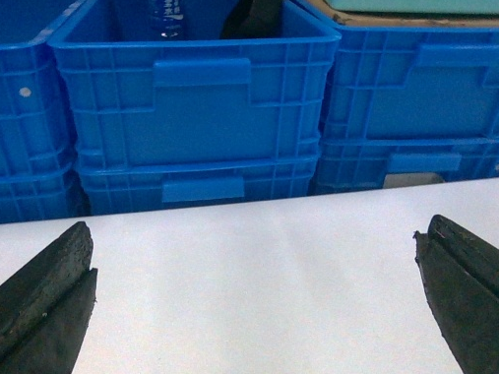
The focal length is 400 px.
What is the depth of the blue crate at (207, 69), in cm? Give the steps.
Physical size: about 29.4 cm
Opposite edges: (65, 81), (332, 60)
Size in the image = sqrt((332 - 65)^2 + (81 - 60)^2) = 268 px
Depth = focal length * physical size / size in the image = 400 * 29.4 / 268 = 43.9 cm
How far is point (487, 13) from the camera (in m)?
0.56
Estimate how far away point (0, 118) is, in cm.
42.3
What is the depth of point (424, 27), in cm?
48.5
